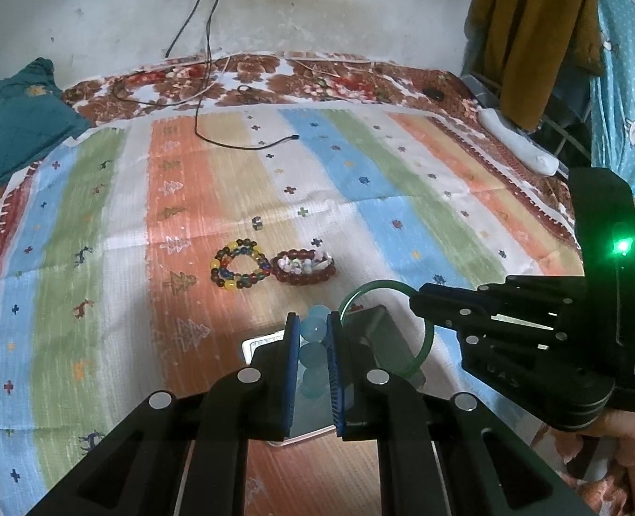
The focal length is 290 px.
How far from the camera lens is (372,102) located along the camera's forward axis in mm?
834

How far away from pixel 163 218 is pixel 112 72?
2.610 feet

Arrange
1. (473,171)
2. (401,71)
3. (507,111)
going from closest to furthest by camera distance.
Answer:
(473,171) < (507,111) < (401,71)

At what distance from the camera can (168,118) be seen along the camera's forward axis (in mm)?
562

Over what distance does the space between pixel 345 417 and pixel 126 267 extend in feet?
1.15

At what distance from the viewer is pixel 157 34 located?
62.1 cm

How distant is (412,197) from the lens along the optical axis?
509 mm

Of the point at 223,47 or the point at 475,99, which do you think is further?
the point at 475,99

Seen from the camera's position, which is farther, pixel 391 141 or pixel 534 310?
pixel 391 141

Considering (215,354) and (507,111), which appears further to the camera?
(507,111)

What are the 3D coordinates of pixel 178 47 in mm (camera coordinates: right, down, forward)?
(-469, -715, 693)

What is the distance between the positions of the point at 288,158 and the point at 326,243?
0.22 m

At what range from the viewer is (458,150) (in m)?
0.74

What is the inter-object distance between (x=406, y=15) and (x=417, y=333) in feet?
4.08

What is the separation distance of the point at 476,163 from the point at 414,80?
1.780 feet

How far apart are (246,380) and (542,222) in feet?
2.66

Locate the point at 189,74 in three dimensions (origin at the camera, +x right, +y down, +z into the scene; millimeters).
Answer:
(-405, -585, 711)

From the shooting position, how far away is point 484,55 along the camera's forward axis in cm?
91.4

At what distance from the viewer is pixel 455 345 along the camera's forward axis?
320mm

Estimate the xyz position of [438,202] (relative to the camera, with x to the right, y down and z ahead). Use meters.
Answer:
(0.237, -0.109, 0.522)

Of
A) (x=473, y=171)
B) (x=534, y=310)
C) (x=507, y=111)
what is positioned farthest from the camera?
(x=507, y=111)

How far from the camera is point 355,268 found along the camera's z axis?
38.1 cm

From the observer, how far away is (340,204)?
453 mm
